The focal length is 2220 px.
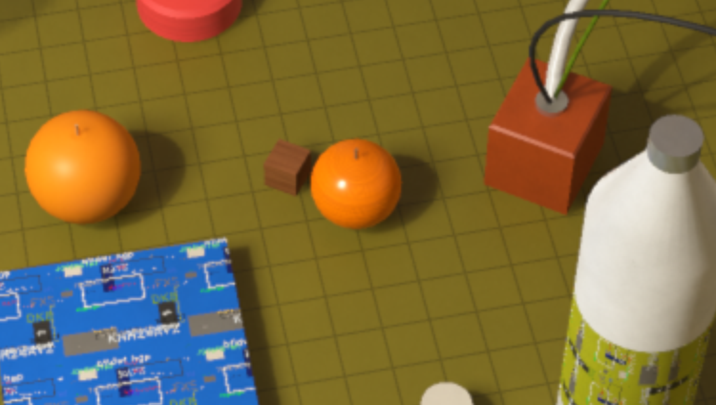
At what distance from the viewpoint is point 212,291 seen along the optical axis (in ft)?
5.032

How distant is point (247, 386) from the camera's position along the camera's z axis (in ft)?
4.880

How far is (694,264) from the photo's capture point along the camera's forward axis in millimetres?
1287

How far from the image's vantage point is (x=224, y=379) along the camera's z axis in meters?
1.491

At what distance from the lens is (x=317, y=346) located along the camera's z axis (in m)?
1.536

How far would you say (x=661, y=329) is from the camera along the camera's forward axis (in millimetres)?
1331
